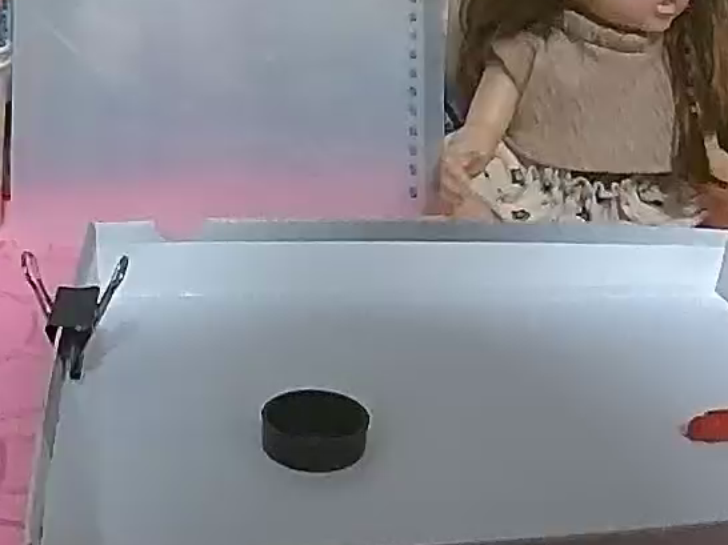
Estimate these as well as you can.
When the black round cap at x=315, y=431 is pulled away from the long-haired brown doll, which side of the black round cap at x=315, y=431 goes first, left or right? left
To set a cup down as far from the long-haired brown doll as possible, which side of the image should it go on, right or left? left
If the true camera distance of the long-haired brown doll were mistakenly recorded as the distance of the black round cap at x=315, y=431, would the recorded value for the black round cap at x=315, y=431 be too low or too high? too high
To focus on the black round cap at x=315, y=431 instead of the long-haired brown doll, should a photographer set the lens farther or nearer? nearer
